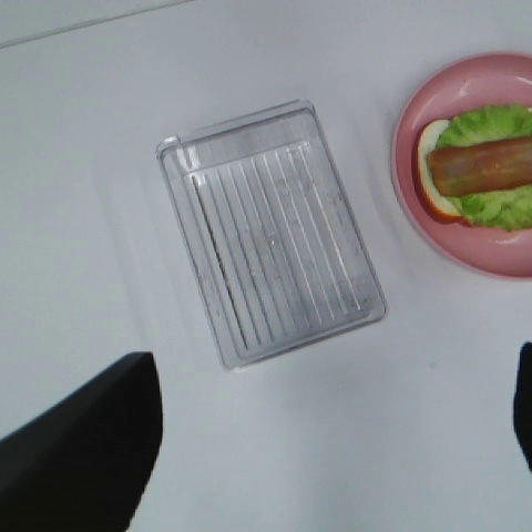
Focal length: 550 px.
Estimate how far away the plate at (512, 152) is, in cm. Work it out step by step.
Actual size ≈ 20.0 cm
Edge pixels: (512, 53), (512, 277)
Apparent size = 277 - 53 = 224 px
Distance from the camera = focal length * actual size / apparent size = 550 * 20.0 / 224 = 49.1 cm
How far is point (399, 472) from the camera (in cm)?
43.8
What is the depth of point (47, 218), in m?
0.467
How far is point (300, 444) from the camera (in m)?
0.439
